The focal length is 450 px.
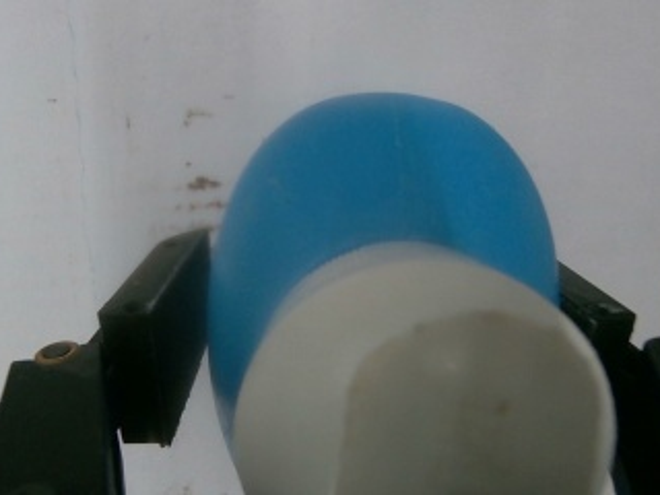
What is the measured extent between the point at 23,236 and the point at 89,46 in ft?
0.333

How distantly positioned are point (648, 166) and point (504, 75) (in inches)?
3.20

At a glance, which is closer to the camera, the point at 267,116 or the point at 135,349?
the point at 135,349

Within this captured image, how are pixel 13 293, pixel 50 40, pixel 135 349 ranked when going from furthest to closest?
pixel 13 293 → pixel 50 40 → pixel 135 349

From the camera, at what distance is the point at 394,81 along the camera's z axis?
211 mm

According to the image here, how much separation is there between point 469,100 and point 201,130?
0.420ft

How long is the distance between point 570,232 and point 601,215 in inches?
0.64

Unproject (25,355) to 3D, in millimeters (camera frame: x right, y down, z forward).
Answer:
(-165, 59, 230)

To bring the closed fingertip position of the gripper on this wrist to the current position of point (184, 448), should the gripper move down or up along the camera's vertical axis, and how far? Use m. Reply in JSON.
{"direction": "down", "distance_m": 0.104}

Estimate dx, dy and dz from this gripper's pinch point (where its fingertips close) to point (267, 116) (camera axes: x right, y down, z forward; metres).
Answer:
(-0.032, -0.070, 0.099)

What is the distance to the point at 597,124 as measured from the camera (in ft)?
0.711

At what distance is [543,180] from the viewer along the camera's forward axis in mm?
220

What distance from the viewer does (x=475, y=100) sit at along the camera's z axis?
0.701ft

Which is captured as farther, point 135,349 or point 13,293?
point 13,293

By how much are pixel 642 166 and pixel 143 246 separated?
9.65 inches

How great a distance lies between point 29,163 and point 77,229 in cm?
4.0

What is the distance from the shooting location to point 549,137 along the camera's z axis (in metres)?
0.217

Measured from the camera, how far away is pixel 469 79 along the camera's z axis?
0.696 feet

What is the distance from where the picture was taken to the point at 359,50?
20.9 cm

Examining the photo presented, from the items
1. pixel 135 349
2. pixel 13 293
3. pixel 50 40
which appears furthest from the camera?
pixel 13 293

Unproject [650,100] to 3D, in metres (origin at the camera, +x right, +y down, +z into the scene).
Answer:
(0.147, -0.068, 0.215)

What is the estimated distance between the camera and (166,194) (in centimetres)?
21.8

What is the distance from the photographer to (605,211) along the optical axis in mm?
223

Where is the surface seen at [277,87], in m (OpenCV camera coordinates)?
(-0.025, -0.076, 0.211)

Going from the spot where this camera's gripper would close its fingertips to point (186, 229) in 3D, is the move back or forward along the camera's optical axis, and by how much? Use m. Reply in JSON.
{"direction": "forward", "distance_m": 0.107}

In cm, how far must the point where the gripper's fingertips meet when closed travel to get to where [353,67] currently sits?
13.3

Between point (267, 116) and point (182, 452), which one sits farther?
point (182, 452)
